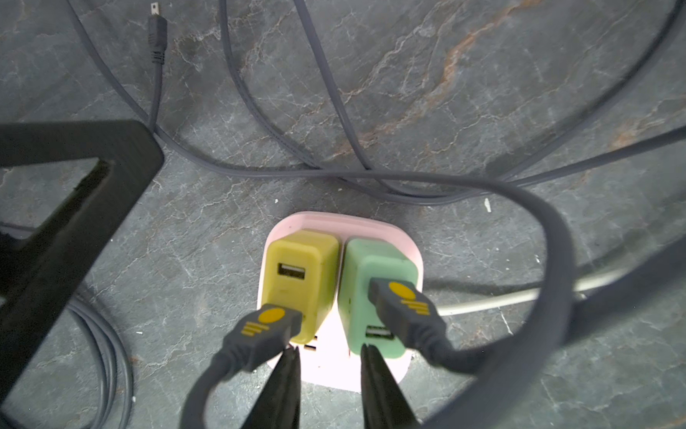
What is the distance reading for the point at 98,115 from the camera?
0.188 metres

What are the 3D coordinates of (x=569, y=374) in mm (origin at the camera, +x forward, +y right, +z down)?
(179, 150, 99)

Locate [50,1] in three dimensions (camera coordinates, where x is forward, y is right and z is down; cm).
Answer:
(18.4, -22.4, -15.2)

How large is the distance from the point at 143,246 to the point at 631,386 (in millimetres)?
352

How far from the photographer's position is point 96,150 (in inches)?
2.97

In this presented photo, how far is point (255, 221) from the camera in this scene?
0.610 feet

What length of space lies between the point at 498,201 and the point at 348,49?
0.137 metres

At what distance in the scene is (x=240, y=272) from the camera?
0.621 feet

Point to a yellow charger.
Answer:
[300,270]

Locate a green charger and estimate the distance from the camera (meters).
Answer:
[360, 301], 0.107 meters

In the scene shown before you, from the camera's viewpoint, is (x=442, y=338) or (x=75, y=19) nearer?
(x=442, y=338)

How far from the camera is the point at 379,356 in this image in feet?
0.287

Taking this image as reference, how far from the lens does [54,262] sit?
0.223ft

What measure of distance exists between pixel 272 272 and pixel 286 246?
1.2 centimetres

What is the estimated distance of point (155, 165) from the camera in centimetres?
8.9

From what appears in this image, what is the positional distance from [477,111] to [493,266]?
0.316 feet

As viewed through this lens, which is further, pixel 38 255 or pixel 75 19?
pixel 75 19

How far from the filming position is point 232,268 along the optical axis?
18.9 cm

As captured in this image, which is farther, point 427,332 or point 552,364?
point 552,364
